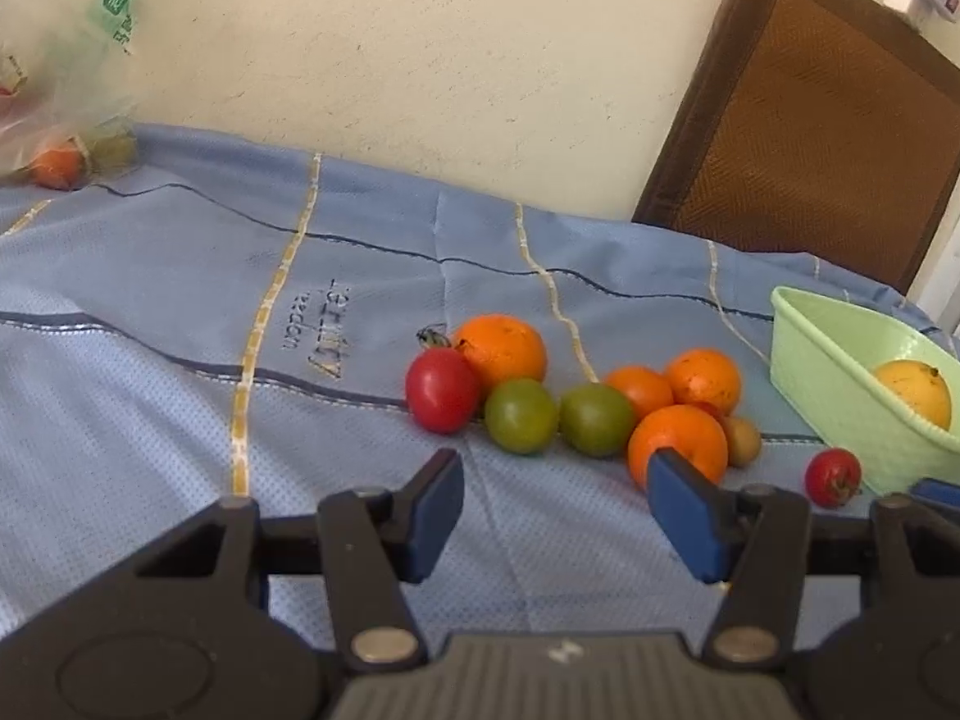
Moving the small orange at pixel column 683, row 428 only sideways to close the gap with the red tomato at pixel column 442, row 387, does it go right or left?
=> left
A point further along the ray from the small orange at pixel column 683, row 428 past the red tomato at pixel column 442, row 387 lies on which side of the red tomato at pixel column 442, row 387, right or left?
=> left
